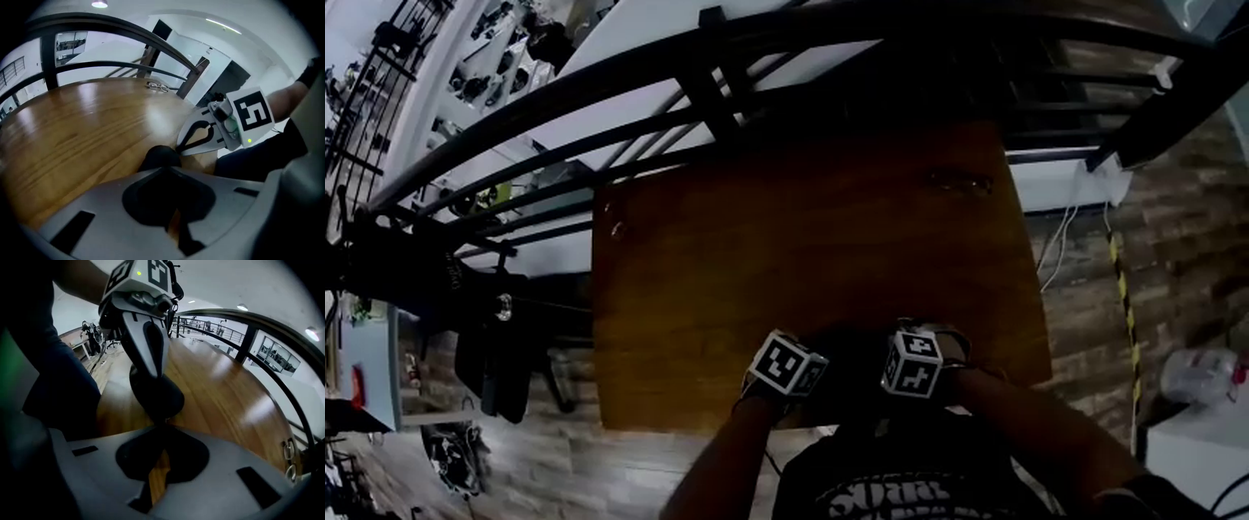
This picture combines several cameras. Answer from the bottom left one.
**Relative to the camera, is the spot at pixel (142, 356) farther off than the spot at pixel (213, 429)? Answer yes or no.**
No

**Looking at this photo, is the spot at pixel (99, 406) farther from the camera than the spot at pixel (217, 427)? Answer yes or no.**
Yes

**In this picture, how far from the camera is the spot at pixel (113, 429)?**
11.8 centimeters

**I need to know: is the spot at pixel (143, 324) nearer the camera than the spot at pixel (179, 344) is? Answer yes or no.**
Yes

